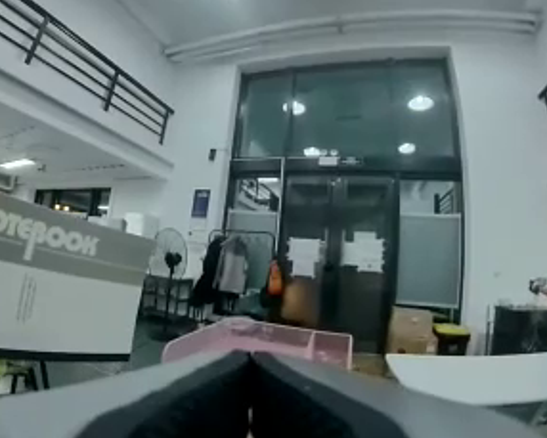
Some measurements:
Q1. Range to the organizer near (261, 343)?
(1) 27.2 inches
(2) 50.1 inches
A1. (1) 27.2 inches

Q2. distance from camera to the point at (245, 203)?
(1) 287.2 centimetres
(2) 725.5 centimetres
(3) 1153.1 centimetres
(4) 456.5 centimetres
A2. (4) 456.5 centimetres

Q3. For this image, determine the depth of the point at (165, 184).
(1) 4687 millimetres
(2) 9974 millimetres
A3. (1) 4687 millimetres

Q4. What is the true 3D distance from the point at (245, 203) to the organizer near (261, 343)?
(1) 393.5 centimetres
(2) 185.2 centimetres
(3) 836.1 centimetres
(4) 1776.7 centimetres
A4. (1) 393.5 centimetres

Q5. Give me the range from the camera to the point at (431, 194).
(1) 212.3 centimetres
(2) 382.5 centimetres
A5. (2) 382.5 centimetres

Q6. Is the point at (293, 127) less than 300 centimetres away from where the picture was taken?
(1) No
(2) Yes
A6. (1) No

